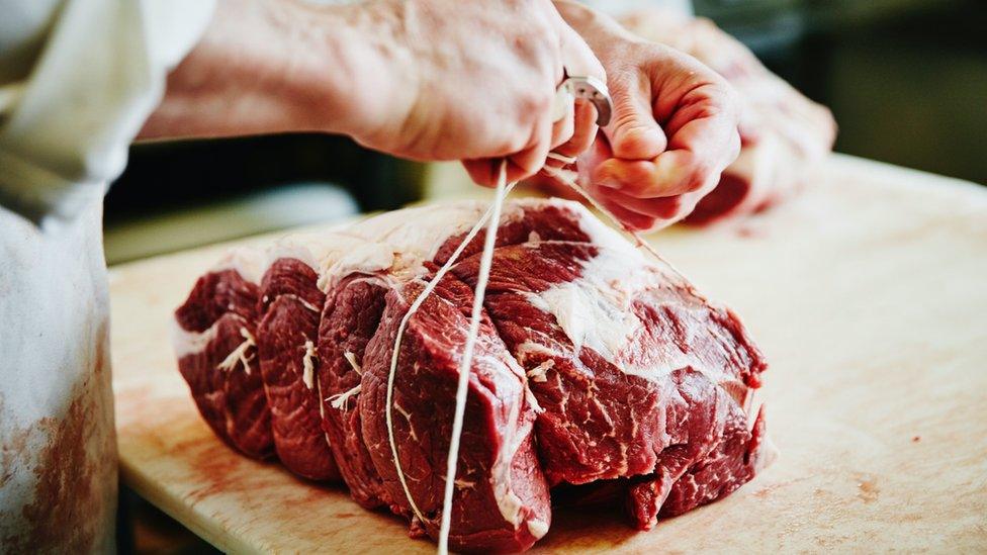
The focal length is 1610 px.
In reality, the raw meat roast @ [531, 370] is 176 millimetres wide.
